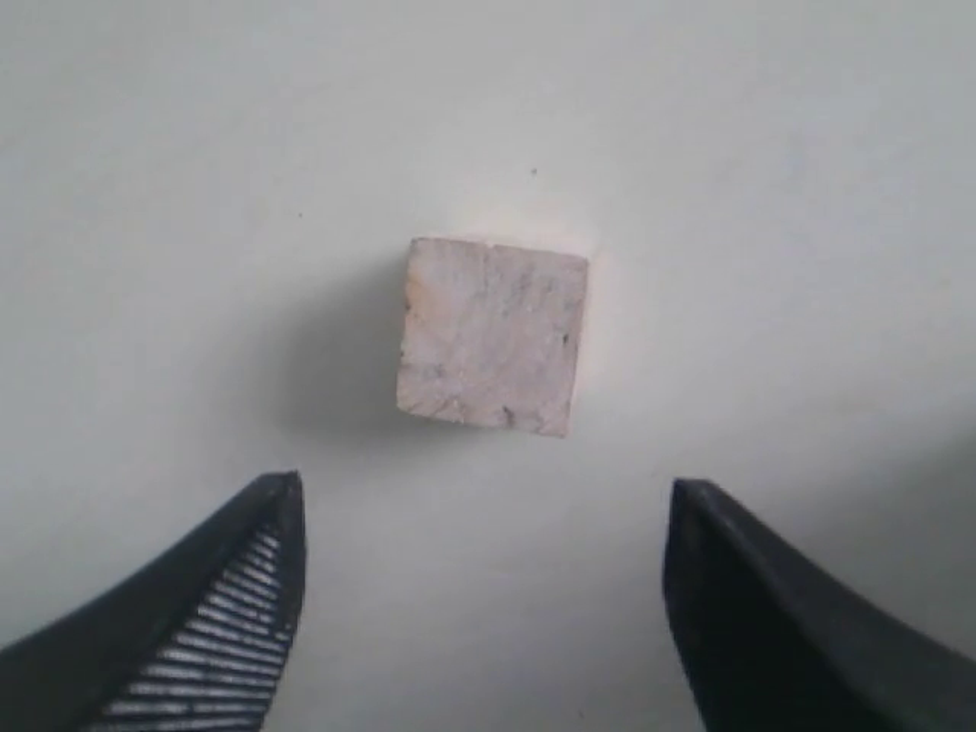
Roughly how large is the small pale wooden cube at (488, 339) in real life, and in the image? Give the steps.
Actual size ≈ 3.8 cm
Edge pixels: (478, 424), (501, 246)
Size in pixels = sqrt((501 - 478)^2 + (424 - 246)^2) = 179 px
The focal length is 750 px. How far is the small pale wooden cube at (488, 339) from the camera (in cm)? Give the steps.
Distance from the camera = focal length * actual size / size in pixels = 750 * 3.8 / 179 = 15.9 cm
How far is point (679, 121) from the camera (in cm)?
18.2
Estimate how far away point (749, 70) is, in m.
0.177
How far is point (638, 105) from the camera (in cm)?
18.3
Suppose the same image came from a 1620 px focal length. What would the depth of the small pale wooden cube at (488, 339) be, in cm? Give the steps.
Distance from the camera = focal length * actual size / size in pixels = 1620 * 3.8 / 179 = 34.4 cm
